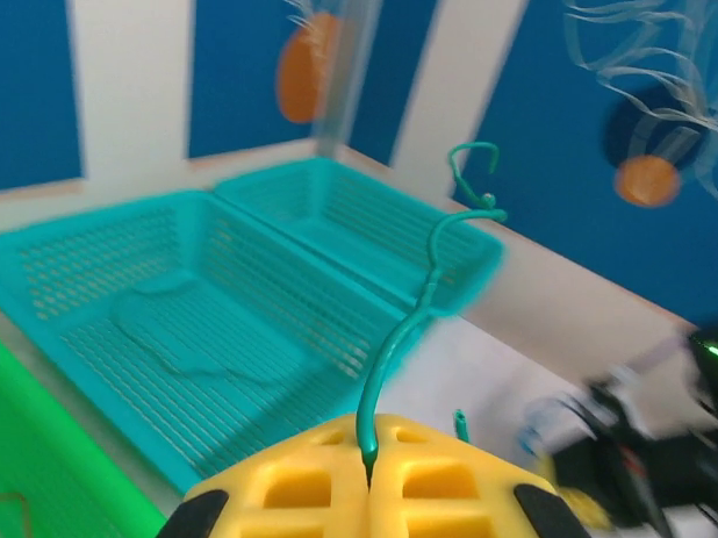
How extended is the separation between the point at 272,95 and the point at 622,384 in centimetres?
55.5

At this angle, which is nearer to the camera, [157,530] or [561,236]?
[157,530]

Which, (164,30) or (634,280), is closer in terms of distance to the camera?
(164,30)

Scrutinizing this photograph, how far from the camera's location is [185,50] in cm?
50.5

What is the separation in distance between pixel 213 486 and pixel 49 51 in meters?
0.48

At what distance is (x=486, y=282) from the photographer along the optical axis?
561mm

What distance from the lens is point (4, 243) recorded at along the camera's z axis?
16.08 inches

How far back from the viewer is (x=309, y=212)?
0.78 meters

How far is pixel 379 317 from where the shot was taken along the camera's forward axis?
46.5 centimetres

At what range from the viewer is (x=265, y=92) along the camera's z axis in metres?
0.63

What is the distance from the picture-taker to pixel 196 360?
0.48 meters

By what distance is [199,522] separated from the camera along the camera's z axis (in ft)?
0.19

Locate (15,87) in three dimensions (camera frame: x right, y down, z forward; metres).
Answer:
(-0.299, -0.158, 0.398)

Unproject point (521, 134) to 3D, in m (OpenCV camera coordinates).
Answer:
(0.218, -0.181, 0.609)

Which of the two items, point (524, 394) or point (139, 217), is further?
point (524, 394)

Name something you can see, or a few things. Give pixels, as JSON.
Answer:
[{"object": "teal-green cable", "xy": [410, 328]}]

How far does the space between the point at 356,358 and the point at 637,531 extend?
28.1cm

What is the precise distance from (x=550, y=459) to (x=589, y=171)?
0.37 m
